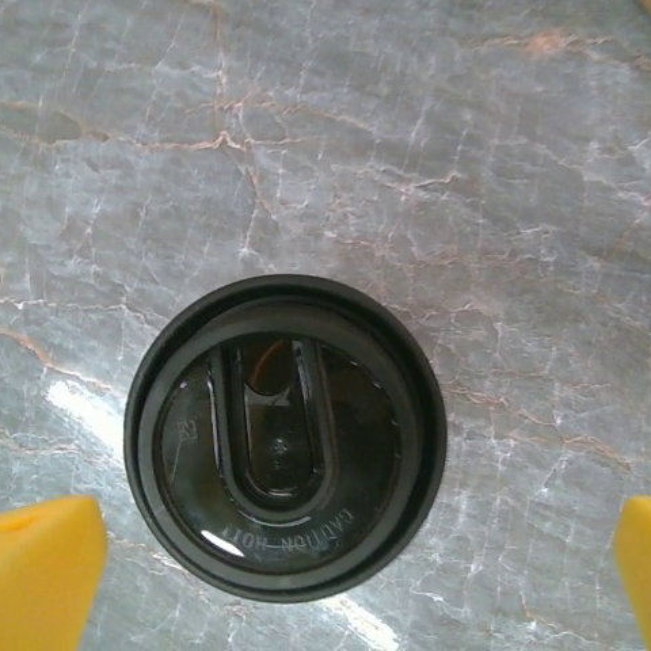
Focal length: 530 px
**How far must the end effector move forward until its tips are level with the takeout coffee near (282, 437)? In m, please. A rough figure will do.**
Roughly 0.04m

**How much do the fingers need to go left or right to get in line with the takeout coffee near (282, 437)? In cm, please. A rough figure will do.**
2cm to the left

